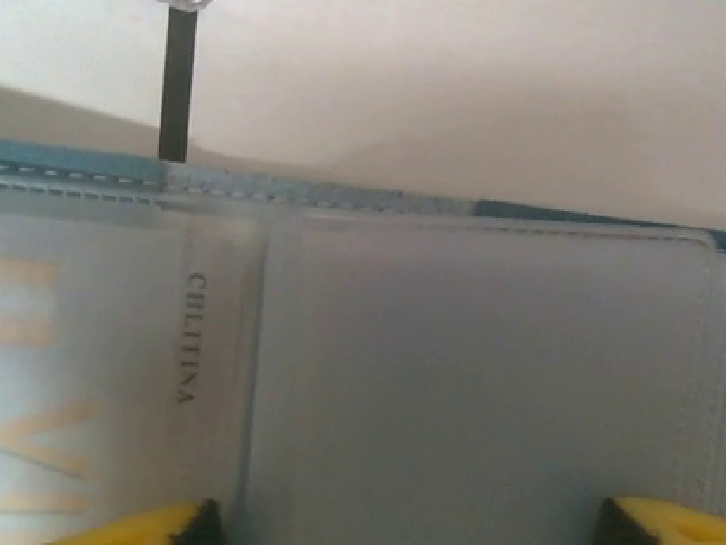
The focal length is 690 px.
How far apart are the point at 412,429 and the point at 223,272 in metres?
0.033

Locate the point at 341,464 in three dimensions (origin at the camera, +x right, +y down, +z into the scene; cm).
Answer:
(-0.3, 2.5, 8.8)

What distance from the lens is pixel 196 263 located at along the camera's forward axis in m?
0.092

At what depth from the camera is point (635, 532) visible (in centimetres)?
7.8

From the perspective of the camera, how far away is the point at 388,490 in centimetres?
8.8

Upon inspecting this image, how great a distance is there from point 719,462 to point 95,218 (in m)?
0.091

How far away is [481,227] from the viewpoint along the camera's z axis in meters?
0.089

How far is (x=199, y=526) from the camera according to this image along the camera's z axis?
85 mm

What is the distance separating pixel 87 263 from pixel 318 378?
1.32 inches

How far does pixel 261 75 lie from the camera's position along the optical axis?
0.311ft

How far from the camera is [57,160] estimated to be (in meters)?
0.090

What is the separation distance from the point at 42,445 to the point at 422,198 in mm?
60

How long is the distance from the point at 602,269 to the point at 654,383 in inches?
0.69

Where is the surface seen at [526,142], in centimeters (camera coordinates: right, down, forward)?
(2.3, -1.8, 9.3)

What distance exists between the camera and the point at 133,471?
0.091 meters

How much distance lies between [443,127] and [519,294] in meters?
0.025

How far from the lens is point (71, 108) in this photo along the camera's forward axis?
0.317 feet

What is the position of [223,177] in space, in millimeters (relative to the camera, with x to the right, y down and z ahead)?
(-18, -13, 92)
